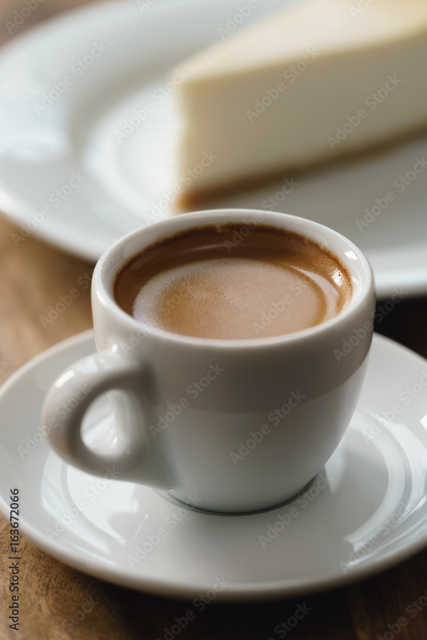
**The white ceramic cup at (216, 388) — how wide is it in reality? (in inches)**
2.6 inches.

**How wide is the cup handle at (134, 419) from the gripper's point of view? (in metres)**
0.024 metres.

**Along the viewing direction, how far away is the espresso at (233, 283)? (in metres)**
0.255 metres.

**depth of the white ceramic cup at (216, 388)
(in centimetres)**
22.3 centimetres.

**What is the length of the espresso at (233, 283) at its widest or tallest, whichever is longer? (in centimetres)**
5.8 centimetres.

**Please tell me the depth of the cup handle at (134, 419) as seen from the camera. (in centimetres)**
23.5 centimetres.

